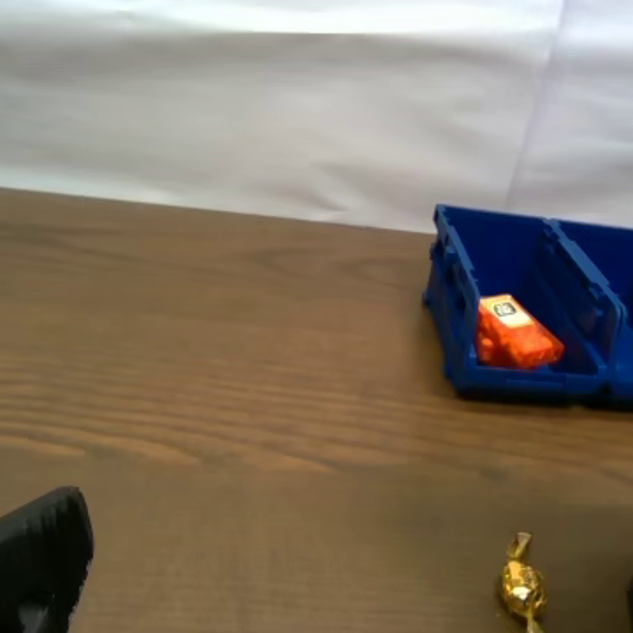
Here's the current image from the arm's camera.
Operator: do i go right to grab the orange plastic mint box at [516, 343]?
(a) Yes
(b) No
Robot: a
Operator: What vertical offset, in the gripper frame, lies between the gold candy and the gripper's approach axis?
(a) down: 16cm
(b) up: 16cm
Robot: a
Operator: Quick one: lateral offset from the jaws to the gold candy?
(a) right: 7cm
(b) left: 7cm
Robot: a
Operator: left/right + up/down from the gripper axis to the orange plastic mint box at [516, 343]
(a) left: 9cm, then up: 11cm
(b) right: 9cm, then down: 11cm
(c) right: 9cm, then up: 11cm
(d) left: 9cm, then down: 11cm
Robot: b
